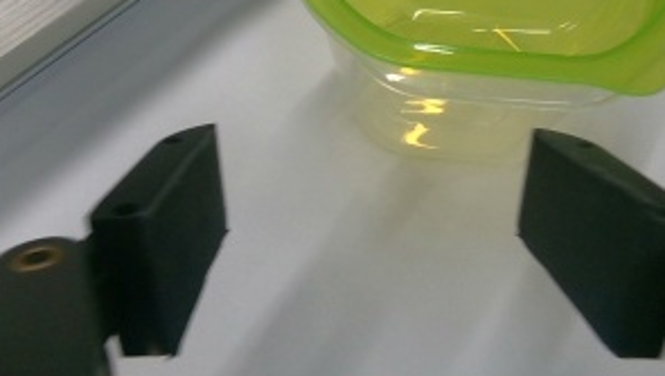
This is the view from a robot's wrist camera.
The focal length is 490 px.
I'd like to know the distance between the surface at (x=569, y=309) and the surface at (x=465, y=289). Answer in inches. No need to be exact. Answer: Straight line: 1 in.
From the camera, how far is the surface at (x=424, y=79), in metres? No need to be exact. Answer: 0.11 m, roughly.
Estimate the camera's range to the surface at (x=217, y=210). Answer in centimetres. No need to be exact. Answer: Its depth is about 11 cm.
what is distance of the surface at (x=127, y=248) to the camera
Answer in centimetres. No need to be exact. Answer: Close to 8 cm.
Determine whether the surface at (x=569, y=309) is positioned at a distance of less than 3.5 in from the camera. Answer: No.
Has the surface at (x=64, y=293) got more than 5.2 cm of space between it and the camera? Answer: Yes.
